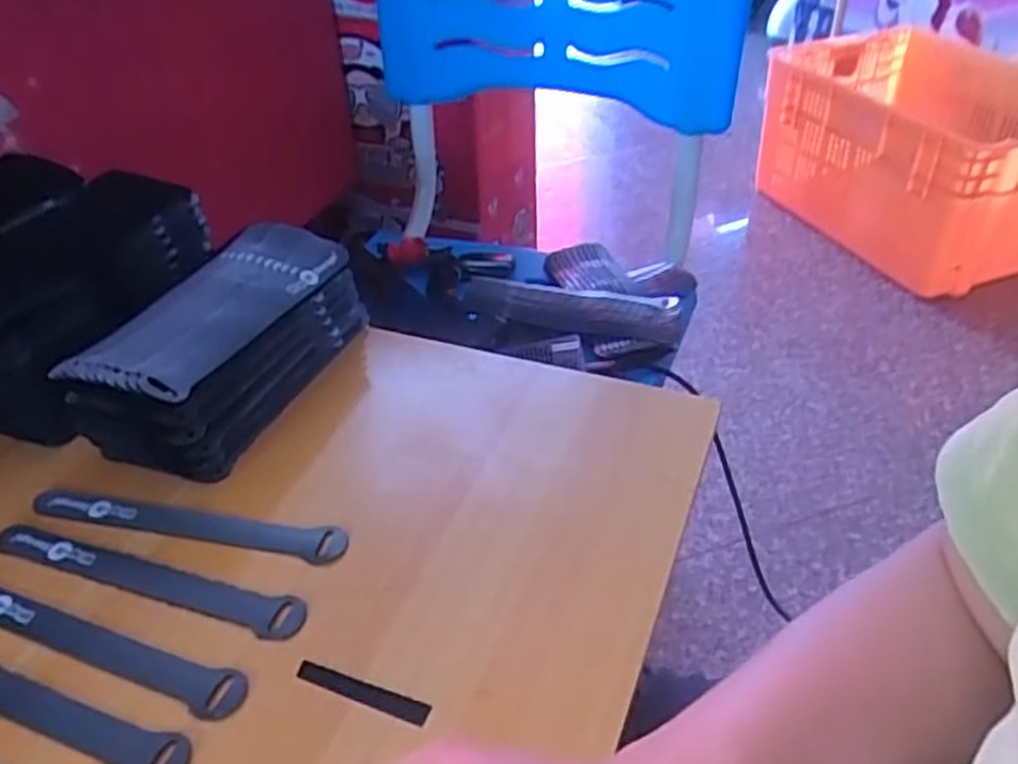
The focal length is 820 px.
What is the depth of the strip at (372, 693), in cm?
39.1
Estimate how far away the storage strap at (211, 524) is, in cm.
48.1
